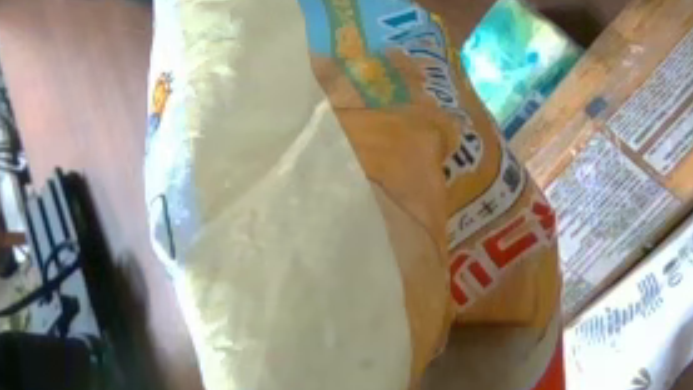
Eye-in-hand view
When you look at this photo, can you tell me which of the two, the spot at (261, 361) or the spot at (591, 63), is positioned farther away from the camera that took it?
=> spot at (591, 63)
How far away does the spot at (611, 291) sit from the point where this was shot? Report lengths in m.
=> 0.322
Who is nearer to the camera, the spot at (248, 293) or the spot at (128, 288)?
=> spot at (248, 293)
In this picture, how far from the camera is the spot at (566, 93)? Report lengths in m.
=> 0.348
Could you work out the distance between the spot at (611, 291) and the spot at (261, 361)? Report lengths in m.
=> 0.271
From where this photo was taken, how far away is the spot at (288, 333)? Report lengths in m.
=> 0.077
